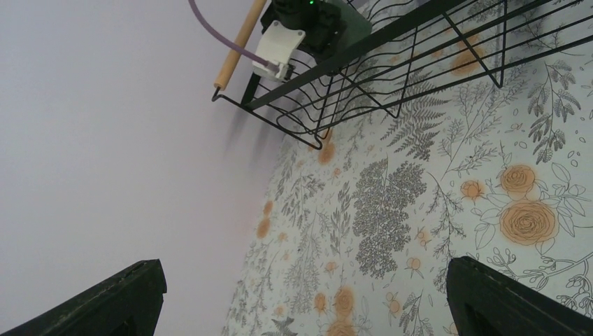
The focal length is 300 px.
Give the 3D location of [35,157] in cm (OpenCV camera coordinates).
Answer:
(-34.2, -1.3, 39.0)

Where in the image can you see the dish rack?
(391, 70)

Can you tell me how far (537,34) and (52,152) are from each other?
0.602 m

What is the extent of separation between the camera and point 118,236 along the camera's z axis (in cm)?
43.8

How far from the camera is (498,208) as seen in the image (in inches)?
10.65

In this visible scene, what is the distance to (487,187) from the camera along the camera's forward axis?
11.26 inches

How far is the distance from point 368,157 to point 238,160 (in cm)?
26.5

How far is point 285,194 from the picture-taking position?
55.4cm

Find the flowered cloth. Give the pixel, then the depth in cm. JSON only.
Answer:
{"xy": [391, 210], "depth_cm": 35.9}

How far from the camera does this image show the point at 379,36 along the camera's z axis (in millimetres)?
258

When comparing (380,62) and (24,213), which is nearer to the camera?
(24,213)

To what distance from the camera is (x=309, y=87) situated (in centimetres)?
67.3

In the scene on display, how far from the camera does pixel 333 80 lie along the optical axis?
60.6cm

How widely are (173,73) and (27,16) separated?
0.637ft

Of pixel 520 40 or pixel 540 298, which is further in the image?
pixel 520 40

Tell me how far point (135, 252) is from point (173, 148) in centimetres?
17.2

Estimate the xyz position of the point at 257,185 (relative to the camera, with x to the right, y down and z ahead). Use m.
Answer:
(-0.080, 0.036, 0.604)

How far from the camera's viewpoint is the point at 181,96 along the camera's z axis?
1.733 ft

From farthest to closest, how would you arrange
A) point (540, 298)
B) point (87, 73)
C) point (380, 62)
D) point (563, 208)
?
1. point (380, 62)
2. point (87, 73)
3. point (563, 208)
4. point (540, 298)
